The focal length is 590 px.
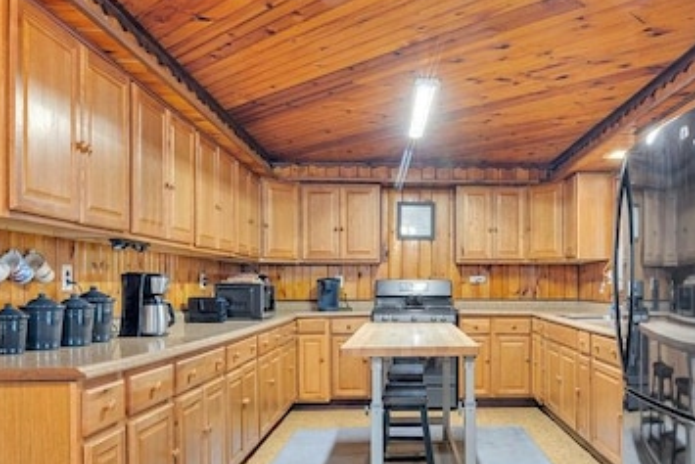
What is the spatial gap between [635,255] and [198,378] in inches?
82.4

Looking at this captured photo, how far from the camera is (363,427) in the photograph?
462 cm

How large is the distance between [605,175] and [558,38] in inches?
103

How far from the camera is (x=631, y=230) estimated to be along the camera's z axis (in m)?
2.37

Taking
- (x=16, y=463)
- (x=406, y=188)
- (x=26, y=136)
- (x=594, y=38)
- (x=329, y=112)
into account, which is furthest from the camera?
(x=406, y=188)

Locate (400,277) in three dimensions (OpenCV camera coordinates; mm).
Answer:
(550, 459, 5915)

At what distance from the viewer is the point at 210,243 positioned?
4.24 m

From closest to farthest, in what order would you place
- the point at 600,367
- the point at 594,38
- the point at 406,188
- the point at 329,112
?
the point at 594,38 → the point at 600,367 → the point at 329,112 → the point at 406,188

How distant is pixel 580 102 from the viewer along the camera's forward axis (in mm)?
3779

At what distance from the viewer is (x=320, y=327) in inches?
211

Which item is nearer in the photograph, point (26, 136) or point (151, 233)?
point (26, 136)

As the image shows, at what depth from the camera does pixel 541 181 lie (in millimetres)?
5642

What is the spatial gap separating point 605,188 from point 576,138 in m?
0.71

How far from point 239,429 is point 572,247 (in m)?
3.31

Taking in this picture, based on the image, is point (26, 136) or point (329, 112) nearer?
point (26, 136)

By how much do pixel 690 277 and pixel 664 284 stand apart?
18 cm

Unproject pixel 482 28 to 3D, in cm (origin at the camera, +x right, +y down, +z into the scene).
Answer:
(64, -93, 281)

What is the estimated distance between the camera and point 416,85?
11.3ft

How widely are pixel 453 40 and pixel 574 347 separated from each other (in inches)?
90.9

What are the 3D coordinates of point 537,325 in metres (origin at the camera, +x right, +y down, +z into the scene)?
(1.70, 0.84, 5.05)

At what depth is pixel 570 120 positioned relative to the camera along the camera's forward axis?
4183 mm

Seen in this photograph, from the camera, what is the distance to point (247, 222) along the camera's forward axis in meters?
5.25

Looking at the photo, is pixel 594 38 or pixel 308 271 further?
pixel 308 271
